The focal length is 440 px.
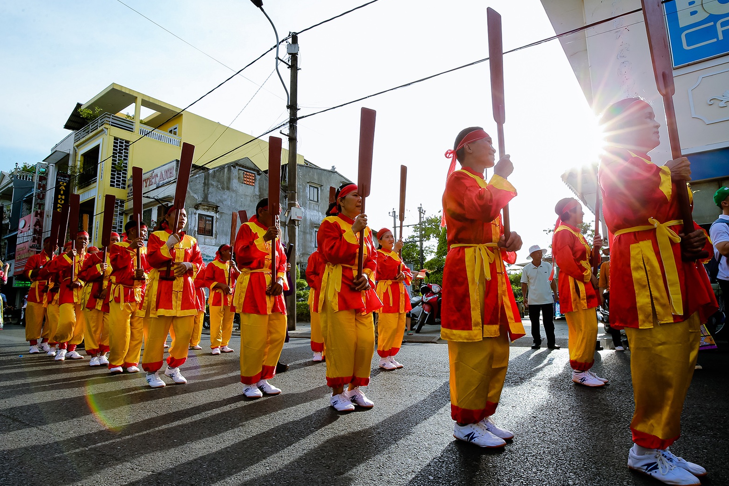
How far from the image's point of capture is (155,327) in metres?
4.75

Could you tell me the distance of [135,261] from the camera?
235 inches

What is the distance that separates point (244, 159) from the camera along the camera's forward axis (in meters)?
25.0

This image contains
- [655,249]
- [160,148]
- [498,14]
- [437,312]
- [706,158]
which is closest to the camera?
[655,249]

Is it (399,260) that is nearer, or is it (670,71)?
(670,71)

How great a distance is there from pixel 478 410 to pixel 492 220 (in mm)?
1139

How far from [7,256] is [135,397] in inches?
1420

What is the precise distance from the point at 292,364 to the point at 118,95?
967 inches

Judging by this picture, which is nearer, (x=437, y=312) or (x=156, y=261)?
(x=156, y=261)

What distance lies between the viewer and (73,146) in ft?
88.1

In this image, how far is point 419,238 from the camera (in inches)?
1402

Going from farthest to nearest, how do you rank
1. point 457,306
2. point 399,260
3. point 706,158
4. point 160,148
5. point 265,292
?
point 160,148
point 706,158
point 399,260
point 265,292
point 457,306

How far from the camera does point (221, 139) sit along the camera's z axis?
2787 centimetres

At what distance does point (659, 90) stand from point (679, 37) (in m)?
8.53

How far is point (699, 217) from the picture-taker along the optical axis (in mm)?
8417

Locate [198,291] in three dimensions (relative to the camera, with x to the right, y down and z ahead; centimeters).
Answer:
(-203, 60, 550)

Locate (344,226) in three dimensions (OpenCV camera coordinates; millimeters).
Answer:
(-171, -145, 3874)

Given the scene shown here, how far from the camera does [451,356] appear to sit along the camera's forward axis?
2693 millimetres

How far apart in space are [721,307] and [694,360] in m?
5.44

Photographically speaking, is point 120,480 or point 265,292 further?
point 265,292

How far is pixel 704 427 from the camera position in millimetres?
2692

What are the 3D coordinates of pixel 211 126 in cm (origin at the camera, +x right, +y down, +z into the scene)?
(-932, -713, 2763)

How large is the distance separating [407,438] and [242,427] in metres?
1.19
